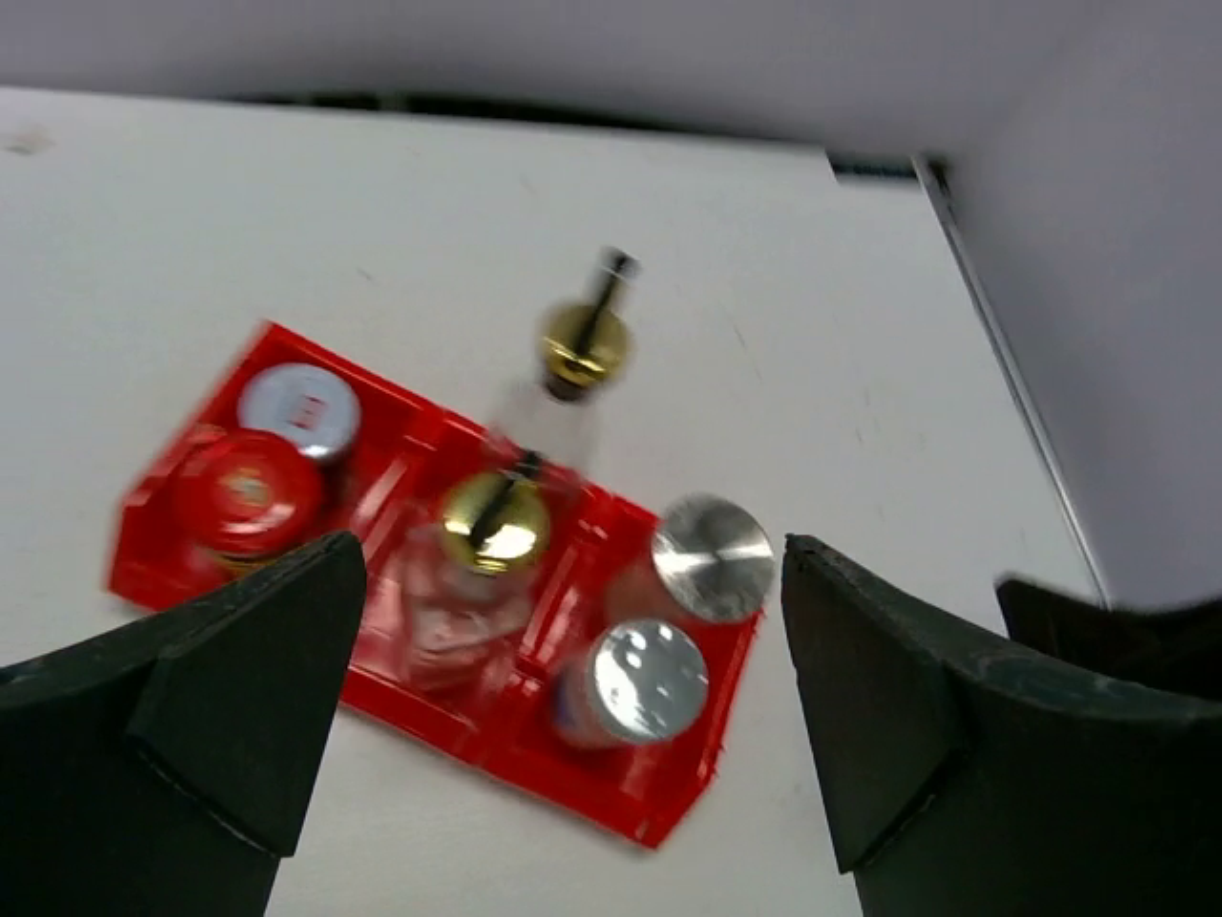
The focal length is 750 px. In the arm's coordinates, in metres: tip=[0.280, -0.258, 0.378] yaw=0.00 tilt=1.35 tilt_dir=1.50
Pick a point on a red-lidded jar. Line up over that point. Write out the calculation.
Red-lidded jar: at (249, 491)
Spot straight below the gripper: (422, 731)
Gap right in the picture ≈ -0.102 m
Gap up in the picture ≈ 0.095 m
Picture right, in the arm's axes = (cos(yaw), sin(yaw)) = (cos(0.00), sin(0.00)) = (1.000, 0.000)
Picture up, in the arm's axes = (-sin(yaw), cos(yaw)) = (0.000, 1.000)
Move = gap right × picture right + gap up × picture up = -0.102 × (1.000, 0.000) + 0.095 × (0.000, 1.000) = (-0.102, 0.095) m
New position = tip + move = (0.280, -0.258) + (-0.102, 0.095) = (0.178, -0.163) m
Distance to move = √((-0.102)² + 0.095²) = 0.139 m
Lined up before the move (within 0.02 m)? 0.139 ≥ 0.02, so no
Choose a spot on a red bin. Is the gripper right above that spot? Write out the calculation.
Red bin: at (629, 803)
Spot straight below the gripper: (422, 731)
Gap right in the picture ≈ 0.126 m
Gap up in the picture ≈ -0.037 m
Picture right, in the arm's axes = (cos(yaw), sin(yaw)) = (cos(0.00), sin(0.00)) = (1.000, 0.000)
Picture up, in the arm's axes = (-sin(yaw), cos(yaw)) = (0.000, 1.000)
Move = gap right × picture right + gap up × picture up = 0.126 × (1.000, 0.000) + (-0.037) × (0.000, 1.000) = (0.126, -0.037) m
New position = tip + move = (0.280, -0.258) + (0.126, -0.037) = (0.406, -0.295) m
Distance to move = √(0.126² + (-0.037)²) = 0.131 m
Lined up (within 0.02 m)? 0.131 ≥ 0.02, so no
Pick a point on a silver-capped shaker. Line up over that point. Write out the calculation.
Silver-capped shaker: at (296, 405)
Spot straight below the gripper: (422, 731)
Gap right in the picture ≈ -0.094 m
Gap up in the picture ≈ 0.166 m
Picture right, in the arm's axes = (cos(yaw), sin(yaw)) = (cos(0.00), sin(0.00)) = (1.000, 0.000)
Picture up, in the arm's axes = (-sin(yaw), cos(yaw)) = (0.000, 1.000)
Move = gap right × picture right + gap up × picture up = -0.094 × (1.000, 0.000) + 0.166 × (0.000, 1.000) = (-0.094, 0.166) m
New position = tip + move = (0.280, -0.258) + (-0.094, 0.166) = (0.186, -0.092) m
Distance to move = √((-0.094)² + 0.166²) = 0.191 m
Lined up before the move (within 0.02 m)? 0.191 ≥ 0.02, so no
